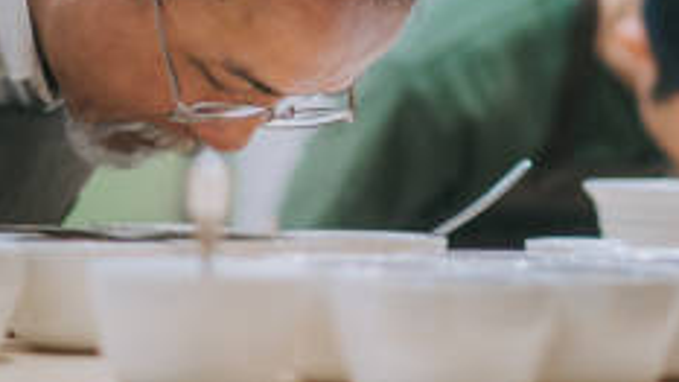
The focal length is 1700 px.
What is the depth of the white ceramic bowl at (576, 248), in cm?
123.9
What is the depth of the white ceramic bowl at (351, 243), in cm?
118.0
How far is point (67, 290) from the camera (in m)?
1.04
